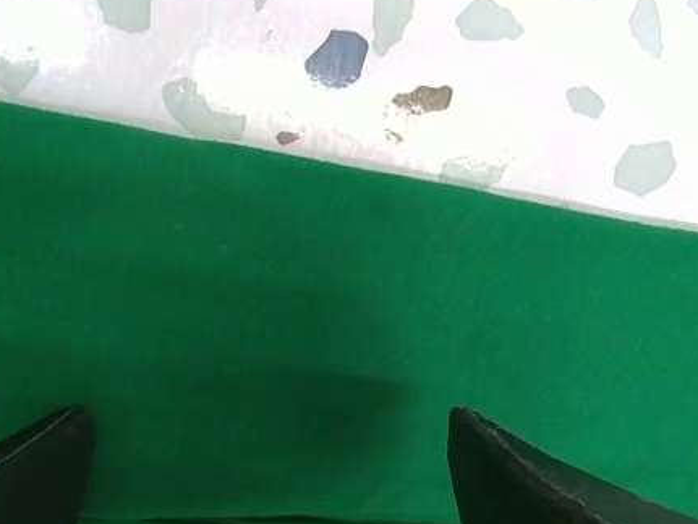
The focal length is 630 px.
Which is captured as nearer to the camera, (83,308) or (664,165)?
(83,308)

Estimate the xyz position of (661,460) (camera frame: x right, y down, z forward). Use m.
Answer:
(0.093, 0.059, 0.189)

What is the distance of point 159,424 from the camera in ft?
0.479

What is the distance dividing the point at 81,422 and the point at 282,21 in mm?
100

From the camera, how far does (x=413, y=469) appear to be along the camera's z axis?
16.8 cm

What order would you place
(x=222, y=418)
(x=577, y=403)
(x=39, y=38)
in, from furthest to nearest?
(x=577, y=403), (x=222, y=418), (x=39, y=38)

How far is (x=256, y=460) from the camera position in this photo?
0.154 metres

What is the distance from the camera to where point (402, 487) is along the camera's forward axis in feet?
0.551

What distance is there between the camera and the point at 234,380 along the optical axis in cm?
14.9

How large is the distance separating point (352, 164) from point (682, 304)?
10.4 centimetres

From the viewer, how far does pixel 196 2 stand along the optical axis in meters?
0.137

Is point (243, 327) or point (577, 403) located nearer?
point (243, 327)

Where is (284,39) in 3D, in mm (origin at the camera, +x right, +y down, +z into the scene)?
(-15, -49, 144)

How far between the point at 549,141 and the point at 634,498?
0.101 metres

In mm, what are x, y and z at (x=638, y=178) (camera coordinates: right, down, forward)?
(78, -22, 179)

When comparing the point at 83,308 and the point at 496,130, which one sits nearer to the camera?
the point at 83,308

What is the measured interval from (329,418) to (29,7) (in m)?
0.114

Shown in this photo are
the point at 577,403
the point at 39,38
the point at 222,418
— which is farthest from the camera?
the point at 577,403

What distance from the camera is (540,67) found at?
0.539 feet

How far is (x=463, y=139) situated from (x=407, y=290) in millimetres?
40

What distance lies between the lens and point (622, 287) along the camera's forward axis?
0.579 ft

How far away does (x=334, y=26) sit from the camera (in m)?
0.147
